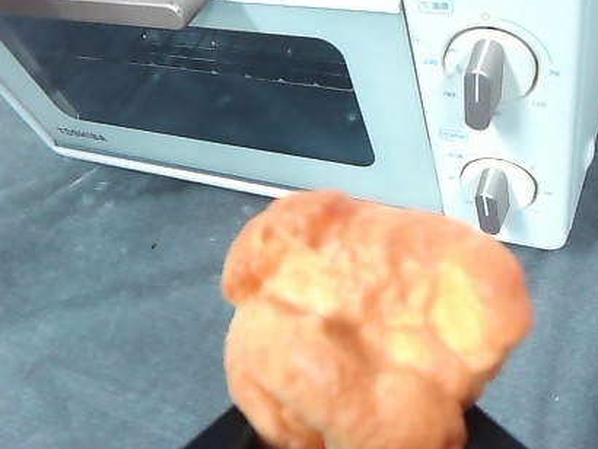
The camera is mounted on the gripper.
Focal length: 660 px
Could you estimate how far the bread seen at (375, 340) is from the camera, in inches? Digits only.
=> 3.8
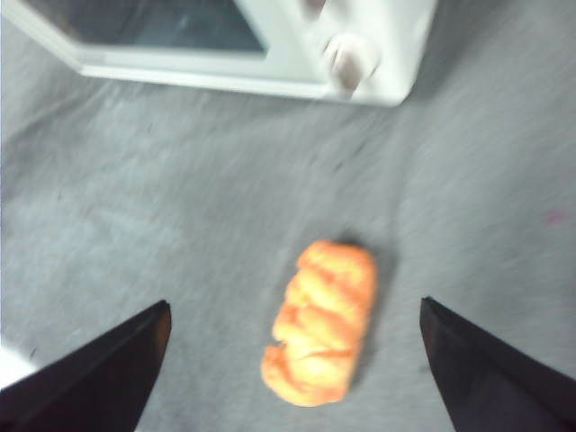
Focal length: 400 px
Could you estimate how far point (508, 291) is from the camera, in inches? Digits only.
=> 10.3
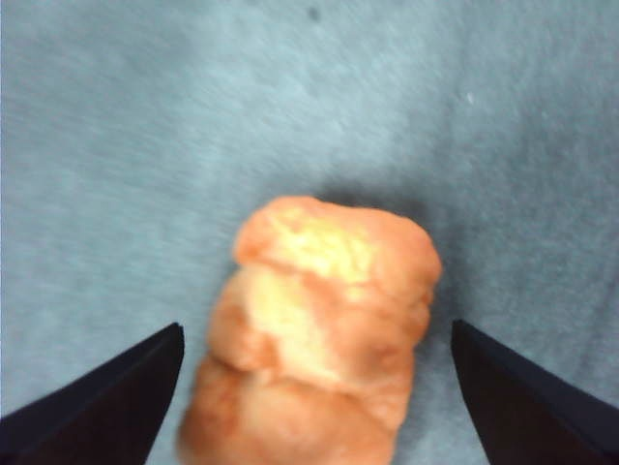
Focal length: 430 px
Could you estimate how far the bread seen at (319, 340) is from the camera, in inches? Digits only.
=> 3.9
